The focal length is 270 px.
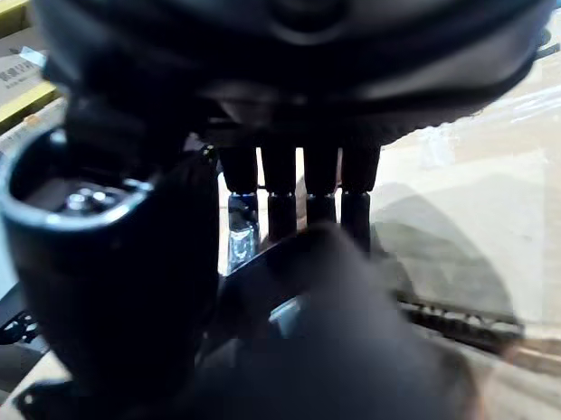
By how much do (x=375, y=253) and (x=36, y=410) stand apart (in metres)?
0.117

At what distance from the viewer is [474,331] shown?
0.071 metres

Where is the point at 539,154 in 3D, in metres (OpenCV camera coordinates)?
(0.118, -0.025, 0.121)

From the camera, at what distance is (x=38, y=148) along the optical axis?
4.3cm

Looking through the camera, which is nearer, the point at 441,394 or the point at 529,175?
the point at 441,394

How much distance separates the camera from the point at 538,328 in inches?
2.96

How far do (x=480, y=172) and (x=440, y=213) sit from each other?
31 millimetres

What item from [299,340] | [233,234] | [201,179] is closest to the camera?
[201,179]

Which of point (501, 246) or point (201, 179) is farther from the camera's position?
point (501, 246)

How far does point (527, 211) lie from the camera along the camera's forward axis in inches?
4.12

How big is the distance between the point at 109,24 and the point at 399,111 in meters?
0.053

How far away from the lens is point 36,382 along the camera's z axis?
3.99 inches

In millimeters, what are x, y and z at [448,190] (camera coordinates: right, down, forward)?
(82, -10, 132)

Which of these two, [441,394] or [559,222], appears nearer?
[441,394]

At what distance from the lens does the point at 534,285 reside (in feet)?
0.279

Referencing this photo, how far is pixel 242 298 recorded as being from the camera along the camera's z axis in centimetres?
8.5

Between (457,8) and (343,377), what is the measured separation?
0.252ft

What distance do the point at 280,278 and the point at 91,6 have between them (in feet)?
0.254

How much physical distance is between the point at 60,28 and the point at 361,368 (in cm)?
8.7

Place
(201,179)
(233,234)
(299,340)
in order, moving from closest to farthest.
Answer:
(201,179)
(299,340)
(233,234)

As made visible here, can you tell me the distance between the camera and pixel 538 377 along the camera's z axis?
0.196 feet

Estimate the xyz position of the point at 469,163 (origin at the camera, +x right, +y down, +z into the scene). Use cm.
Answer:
(9.7, -2.3, 13.8)

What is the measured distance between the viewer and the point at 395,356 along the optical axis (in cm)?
6.8
